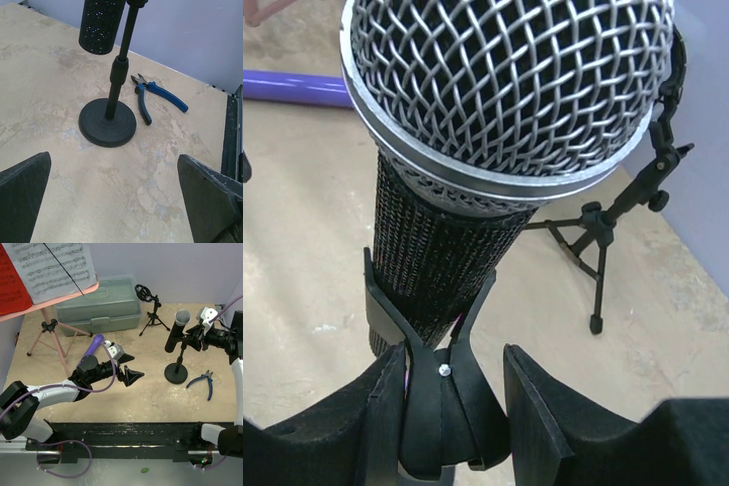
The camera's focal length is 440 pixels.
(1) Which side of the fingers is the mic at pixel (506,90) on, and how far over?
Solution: right 1.0 cm
